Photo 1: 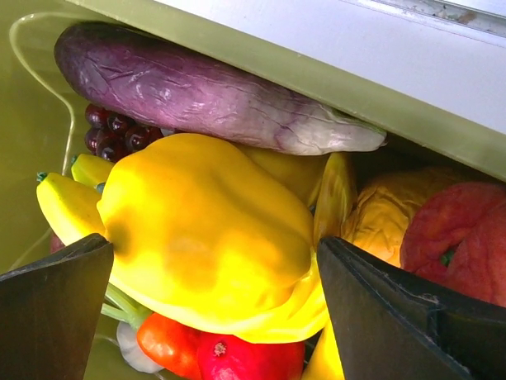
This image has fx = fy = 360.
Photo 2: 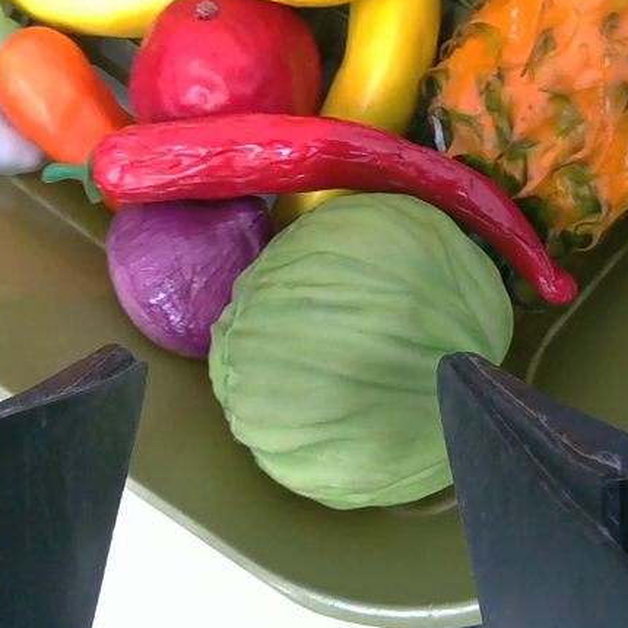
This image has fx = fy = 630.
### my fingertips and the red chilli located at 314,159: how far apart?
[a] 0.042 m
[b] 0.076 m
[b]

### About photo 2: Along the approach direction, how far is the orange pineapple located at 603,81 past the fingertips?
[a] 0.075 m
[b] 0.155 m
[a]

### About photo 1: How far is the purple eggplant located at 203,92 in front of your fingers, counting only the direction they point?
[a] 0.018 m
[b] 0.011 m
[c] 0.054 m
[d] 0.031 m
[c]

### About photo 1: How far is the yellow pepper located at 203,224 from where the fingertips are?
0.017 m

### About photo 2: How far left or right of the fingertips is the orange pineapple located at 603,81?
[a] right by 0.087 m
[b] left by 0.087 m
[a]

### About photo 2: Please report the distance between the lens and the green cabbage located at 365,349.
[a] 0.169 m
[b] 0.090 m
[a]

